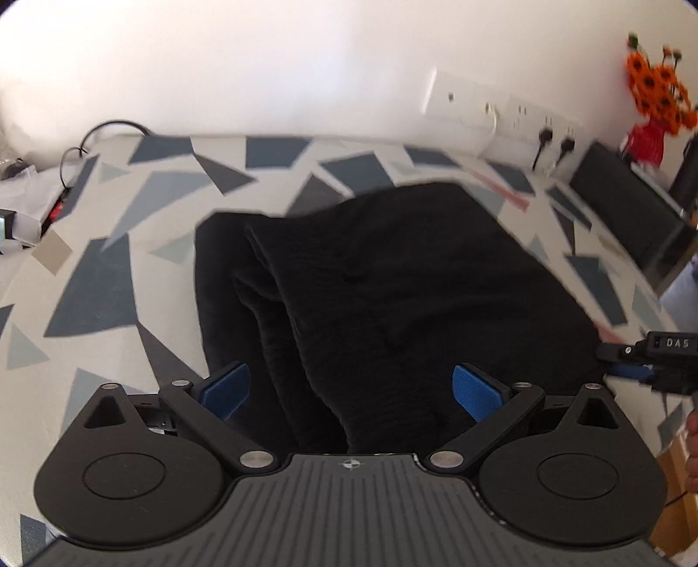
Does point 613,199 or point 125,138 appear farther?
point 613,199

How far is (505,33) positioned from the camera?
16.53 inches

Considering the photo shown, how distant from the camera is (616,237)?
54.9 cm

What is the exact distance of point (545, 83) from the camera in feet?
1.640

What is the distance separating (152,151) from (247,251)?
344 mm

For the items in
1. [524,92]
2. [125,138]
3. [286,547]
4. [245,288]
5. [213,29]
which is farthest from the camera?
[524,92]

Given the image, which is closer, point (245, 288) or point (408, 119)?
point (245, 288)

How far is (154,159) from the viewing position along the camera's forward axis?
417mm

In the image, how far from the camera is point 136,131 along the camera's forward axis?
0.435m

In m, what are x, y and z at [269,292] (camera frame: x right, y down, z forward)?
(-0.061, 0.001, 0.244)

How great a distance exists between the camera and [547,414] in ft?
0.270

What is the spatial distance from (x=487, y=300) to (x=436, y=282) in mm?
53

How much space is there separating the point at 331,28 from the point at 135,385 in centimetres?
55.0

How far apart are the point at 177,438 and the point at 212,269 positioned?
8.44 inches

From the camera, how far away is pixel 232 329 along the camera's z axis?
9.13 inches

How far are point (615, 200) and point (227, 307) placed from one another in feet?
2.590

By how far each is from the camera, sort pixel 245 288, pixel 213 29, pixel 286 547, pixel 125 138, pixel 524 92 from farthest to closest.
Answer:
pixel 524 92
pixel 125 138
pixel 213 29
pixel 245 288
pixel 286 547

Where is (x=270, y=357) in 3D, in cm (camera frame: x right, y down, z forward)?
(-5.4, 4.6, 21.6)

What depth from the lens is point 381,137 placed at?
1.860 ft

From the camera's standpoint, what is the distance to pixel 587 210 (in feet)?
1.949

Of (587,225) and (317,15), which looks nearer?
(317,15)

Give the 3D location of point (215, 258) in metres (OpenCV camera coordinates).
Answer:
(-0.115, -0.028, 0.262)

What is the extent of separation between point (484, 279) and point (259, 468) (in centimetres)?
29.6
